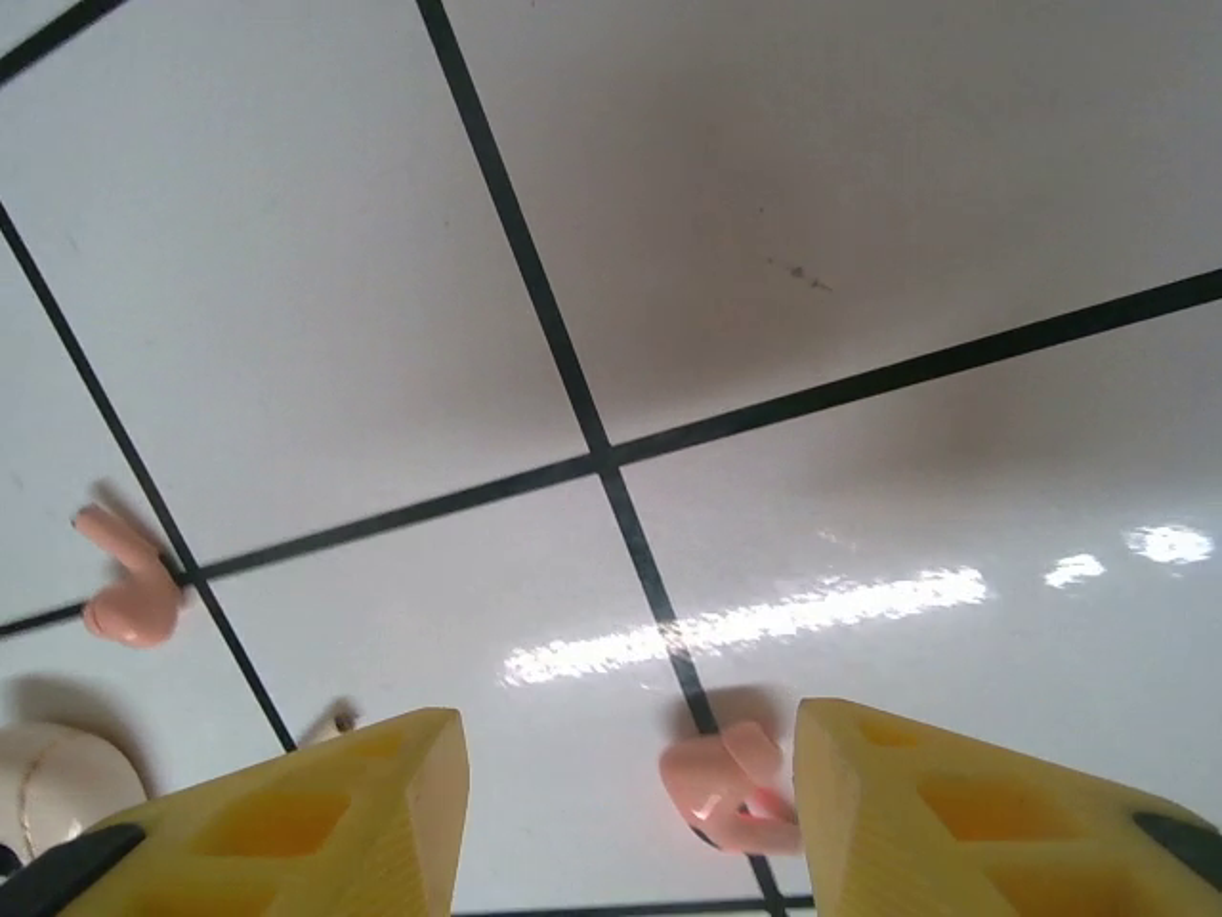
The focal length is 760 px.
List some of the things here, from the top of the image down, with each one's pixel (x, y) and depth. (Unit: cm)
- pink earbud: [140, 610]; 15.8 cm
- pink earbud: [718, 784]; 13.8 cm

